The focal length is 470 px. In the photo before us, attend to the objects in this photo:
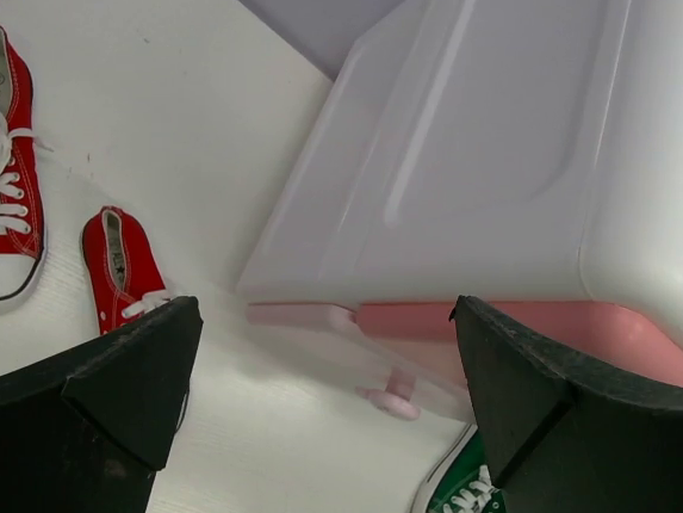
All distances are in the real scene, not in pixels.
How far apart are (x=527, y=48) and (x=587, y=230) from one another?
14.8 cm

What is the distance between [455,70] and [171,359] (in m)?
0.30

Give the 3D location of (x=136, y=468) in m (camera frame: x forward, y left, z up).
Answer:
(0.106, 0.047, -0.048)

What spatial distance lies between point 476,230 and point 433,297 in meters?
0.04

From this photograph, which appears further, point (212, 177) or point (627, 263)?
point (212, 177)

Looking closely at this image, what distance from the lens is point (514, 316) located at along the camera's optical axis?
21.2 cm

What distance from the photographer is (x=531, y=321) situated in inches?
8.06

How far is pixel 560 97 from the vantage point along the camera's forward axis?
9.27 inches

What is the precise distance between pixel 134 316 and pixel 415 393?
0.28 m

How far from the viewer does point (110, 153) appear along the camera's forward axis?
51.3 centimetres

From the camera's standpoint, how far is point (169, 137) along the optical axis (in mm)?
550

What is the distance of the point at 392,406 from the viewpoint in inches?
17.74

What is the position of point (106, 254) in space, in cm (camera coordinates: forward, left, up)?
(45.3, 22.8, 0.2)

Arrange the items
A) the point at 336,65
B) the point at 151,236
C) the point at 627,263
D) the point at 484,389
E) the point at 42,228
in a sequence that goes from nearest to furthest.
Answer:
the point at 484,389 < the point at 627,263 < the point at 42,228 < the point at 151,236 < the point at 336,65

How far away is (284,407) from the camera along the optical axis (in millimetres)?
598

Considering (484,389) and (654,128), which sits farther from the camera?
(654,128)

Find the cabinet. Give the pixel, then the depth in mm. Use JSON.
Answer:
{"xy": [498, 152], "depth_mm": 259}

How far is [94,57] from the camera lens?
51.4 cm
